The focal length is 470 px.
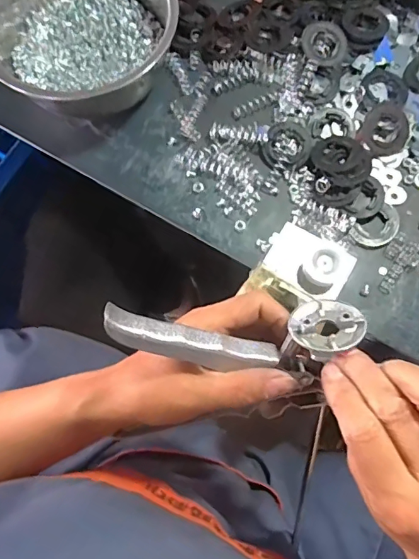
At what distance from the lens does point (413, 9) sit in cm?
51.1

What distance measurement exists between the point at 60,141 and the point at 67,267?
135 millimetres

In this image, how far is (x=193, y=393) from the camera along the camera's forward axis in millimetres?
276

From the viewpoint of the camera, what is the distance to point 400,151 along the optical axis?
1.528 feet

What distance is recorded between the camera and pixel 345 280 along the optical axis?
0.433 metres

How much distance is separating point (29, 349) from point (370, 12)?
49.4 centimetres

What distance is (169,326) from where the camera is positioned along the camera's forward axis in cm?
27.2

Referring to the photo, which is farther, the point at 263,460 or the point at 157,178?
the point at 263,460

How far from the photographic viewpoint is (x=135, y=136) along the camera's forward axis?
0.486 m

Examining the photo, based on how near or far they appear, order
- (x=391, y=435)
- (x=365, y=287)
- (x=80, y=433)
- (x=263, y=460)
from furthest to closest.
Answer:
1. (x=263, y=460)
2. (x=365, y=287)
3. (x=80, y=433)
4. (x=391, y=435)

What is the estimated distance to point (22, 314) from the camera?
1.817ft

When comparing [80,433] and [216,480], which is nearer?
[80,433]

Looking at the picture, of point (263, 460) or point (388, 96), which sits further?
point (263, 460)

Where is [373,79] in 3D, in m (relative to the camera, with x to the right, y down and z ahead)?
(0.167, -0.202, 0.476)

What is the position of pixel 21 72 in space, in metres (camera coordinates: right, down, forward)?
(-0.188, -0.208, 0.481)

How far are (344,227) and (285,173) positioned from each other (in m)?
0.078

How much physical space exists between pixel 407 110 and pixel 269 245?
7.94 inches

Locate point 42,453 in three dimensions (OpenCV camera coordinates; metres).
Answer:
(-0.112, 0.117, 0.322)

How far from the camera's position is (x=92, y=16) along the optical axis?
49.9 centimetres

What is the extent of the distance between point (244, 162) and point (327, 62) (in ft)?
0.458

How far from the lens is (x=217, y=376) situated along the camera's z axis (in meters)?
0.279

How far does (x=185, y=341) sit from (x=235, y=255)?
18.3 cm

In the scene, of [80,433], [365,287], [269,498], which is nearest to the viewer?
[80,433]
